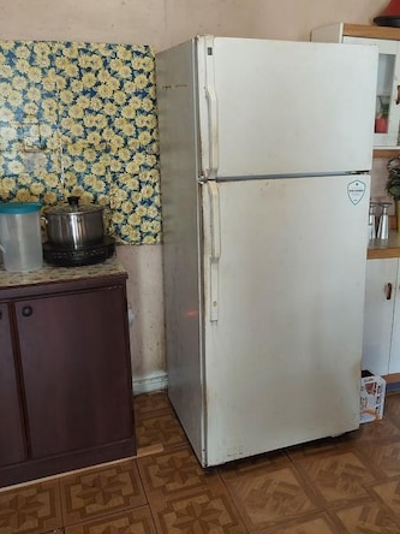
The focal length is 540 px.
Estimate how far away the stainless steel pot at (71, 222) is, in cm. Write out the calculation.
Endpoints: (45, 224), (105, 224)
Actual size ~ 25.8 cm
Size in the image = 105 - 45 = 60 px
Depth = focal length * actual size / size in the image = 540 * 25.8 / 60 = 232.2 cm
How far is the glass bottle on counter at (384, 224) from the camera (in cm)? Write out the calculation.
Endpoints: (384, 203), (382, 240)
Actual size ~ 20.9 cm
Size in the image = sqrt((384 - 382)**2 + (240 - 203)**2) = 37 px
Depth = focal length * actual size / size in the image = 540 * 20.9 / 37 = 305.0 cm
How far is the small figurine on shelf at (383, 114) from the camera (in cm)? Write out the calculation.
Endpoints: (383, 96), (381, 133)
Actual size ~ 19.8 cm
Size in the image = sqrt((383 - 381)**2 + (133 - 96)**2) = 37 px
Depth = focal length * actual size / size in the image = 540 * 19.8 / 37 = 289.0 cm
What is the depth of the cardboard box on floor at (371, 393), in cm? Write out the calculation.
Endpoints: (367, 370), (365, 423)
Actual size ~ 26.7 cm
Size in the image = sqrt((367 - 365)**2 + (423 - 370)**2) = 53 px
Depth = focal length * actual size / size in the image = 540 * 26.7 / 53 = 272.0 cm
